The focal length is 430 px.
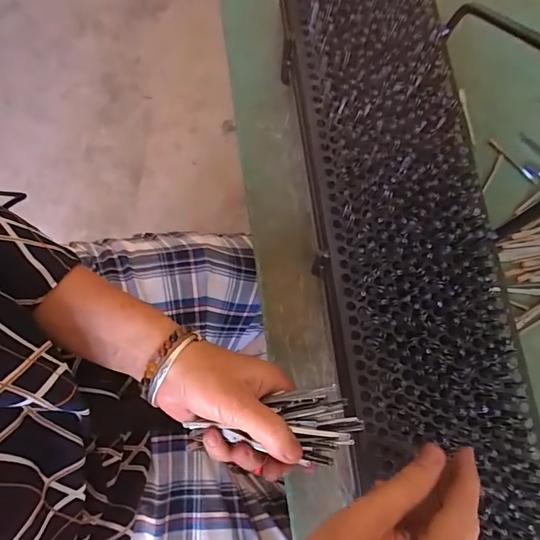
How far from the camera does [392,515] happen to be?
8.72 inches

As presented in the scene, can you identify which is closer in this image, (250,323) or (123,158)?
(250,323)

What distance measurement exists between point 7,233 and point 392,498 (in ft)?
0.97

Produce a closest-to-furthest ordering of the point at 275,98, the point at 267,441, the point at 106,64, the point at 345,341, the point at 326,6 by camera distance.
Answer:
the point at 267,441 < the point at 345,341 < the point at 326,6 < the point at 275,98 < the point at 106,64

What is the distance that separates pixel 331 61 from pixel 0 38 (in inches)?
52.59

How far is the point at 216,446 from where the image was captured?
279 millimetres

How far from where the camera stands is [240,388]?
279mm

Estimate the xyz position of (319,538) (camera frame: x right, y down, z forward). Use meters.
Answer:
(0.027, 0.149, 0.224)

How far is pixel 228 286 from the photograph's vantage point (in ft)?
1.55

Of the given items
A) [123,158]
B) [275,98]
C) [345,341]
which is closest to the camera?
[345,341]

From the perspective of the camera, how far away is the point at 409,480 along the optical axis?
235 mm

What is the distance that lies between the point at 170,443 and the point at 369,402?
0.19 metres

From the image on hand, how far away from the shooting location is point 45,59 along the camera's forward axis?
1.25m

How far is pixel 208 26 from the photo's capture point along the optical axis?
130.8 cm

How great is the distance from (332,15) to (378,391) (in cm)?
33.1

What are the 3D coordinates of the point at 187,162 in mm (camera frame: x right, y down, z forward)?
(-213, -275, 1143)

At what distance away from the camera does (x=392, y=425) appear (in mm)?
315

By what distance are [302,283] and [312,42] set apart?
219mm

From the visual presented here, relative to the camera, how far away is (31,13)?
1.29m

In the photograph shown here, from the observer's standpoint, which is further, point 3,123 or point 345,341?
point 3,123

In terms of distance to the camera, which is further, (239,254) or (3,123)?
(3,123)

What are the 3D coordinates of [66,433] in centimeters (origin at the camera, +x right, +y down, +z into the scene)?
(-13.0, 10.5, 26.5)

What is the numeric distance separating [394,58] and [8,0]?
139.2 cm
